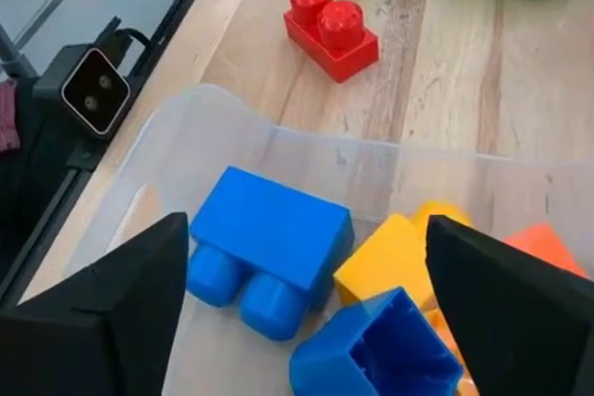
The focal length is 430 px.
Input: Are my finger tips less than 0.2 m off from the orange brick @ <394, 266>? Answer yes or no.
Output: Yes.
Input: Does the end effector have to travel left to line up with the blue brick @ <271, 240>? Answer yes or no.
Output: Yes.
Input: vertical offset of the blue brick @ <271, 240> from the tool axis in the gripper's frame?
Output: Down by 0.039 m.
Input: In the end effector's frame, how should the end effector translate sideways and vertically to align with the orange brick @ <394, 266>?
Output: Right by 0.037 m, down by 0.039 m.
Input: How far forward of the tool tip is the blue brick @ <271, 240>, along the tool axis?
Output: Approx. 0.060 m.
